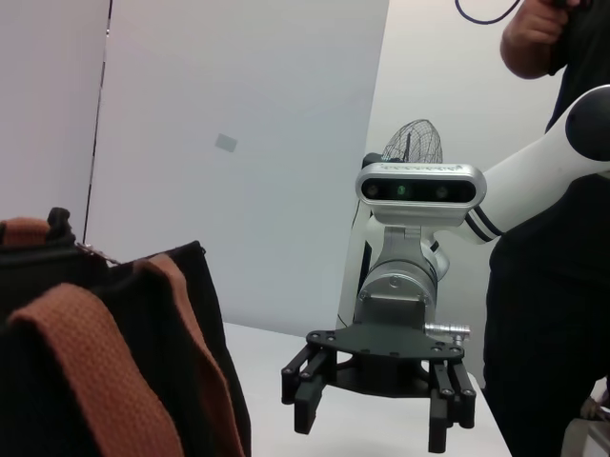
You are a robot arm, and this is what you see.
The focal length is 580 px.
Which is closest to the camera between the spot at pixel column 530, row 99 and the spot at pixel column 134, row 103? Answer: the spot at pixel column 134, row 103
